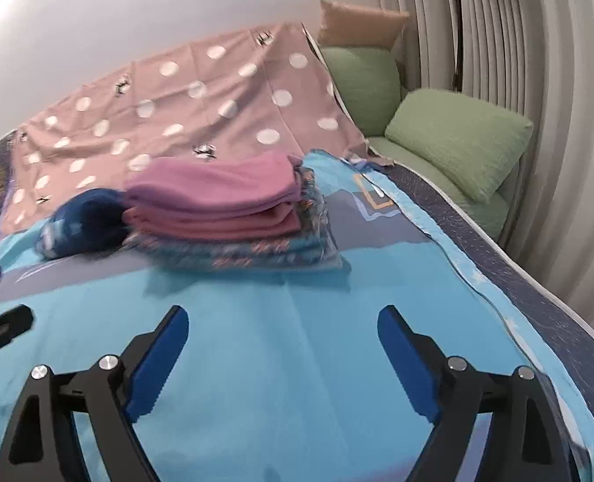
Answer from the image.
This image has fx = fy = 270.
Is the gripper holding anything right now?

No, the gripper's jaws are open and nothing is between them.

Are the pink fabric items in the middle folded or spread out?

Folded and stacked

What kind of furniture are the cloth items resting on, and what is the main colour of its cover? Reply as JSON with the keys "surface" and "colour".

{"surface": "bed", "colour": "blue"}

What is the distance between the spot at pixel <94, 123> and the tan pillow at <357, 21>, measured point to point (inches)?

Around 44.2 inches.

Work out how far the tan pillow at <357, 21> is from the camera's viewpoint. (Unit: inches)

I'd estimate 31.9 inches.

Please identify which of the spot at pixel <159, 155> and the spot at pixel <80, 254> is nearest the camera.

The spot at pixel <80, 254>, it seems.

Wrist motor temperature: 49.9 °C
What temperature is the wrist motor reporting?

The wrist motor is reporting 49.9 °C.

